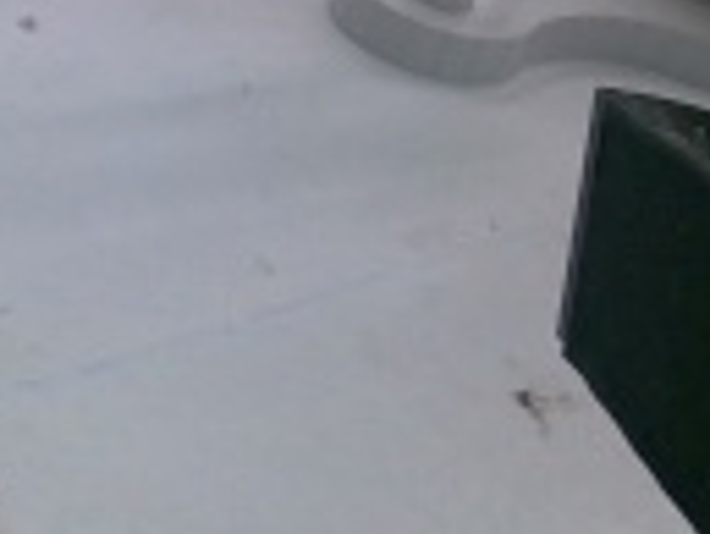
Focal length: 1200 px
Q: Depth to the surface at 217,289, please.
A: About 24.8cm
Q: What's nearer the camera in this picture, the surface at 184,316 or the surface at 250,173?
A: The surface at 184,316
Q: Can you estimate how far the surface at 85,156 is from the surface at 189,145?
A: About 2.8cm
